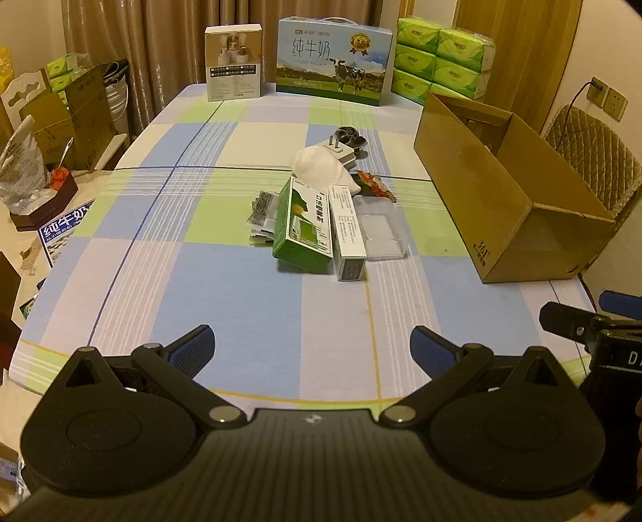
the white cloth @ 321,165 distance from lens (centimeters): 39.3
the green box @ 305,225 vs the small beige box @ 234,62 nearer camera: green box
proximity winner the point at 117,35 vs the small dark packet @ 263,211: small dark packet @ 263,211
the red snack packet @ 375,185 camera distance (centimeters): 40.4
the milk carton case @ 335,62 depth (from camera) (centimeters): 60.7
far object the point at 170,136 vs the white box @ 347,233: point at 170,136
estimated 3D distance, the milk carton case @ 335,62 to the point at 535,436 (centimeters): 75.3
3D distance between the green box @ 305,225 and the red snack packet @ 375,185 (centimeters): 14.7
